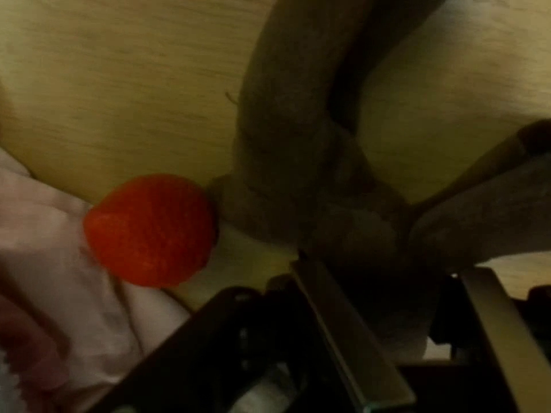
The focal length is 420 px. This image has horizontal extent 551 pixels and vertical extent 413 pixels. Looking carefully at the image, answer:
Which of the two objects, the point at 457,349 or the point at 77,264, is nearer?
the point at 457,349

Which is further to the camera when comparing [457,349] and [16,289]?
[16,289]

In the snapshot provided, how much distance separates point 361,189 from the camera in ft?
0.47

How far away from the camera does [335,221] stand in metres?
0.14

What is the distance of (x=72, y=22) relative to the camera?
171mm

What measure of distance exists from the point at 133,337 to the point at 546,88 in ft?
0.65

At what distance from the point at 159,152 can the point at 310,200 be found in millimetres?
77

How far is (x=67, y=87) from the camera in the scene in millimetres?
179

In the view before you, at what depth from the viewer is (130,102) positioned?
178 mm

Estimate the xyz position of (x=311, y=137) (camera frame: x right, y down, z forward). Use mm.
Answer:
(11, -22, 132)

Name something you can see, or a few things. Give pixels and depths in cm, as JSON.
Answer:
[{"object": "small red ball", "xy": [151, 231], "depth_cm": 14.2}, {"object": "legs", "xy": [291, 115], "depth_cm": 12.6}]

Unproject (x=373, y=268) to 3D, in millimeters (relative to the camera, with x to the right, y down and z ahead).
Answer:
(32, 20, 138)

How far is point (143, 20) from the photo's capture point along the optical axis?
6.59 inches

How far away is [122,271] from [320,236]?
7.1 cm

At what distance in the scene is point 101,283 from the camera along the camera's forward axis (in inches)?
7.02

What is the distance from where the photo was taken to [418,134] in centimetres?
16.8

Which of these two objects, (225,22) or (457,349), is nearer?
(457,349)

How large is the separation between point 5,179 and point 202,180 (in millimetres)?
78
